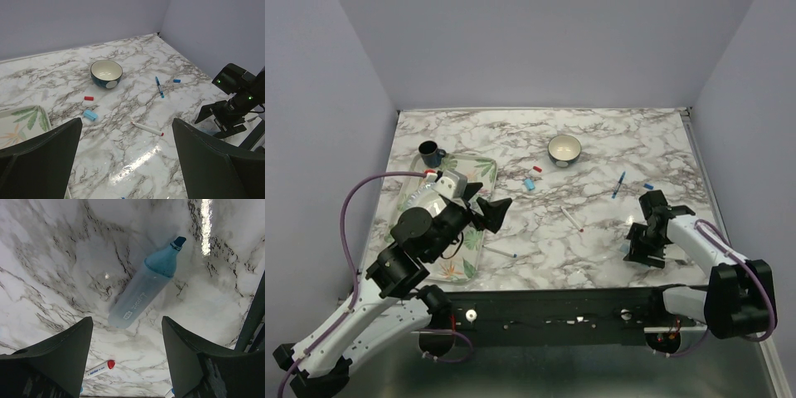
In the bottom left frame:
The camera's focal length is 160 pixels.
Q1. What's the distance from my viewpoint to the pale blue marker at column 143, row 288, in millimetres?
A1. Roughly 116 mm.

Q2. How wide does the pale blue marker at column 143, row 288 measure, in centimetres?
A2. Roughly 2.2 cm.

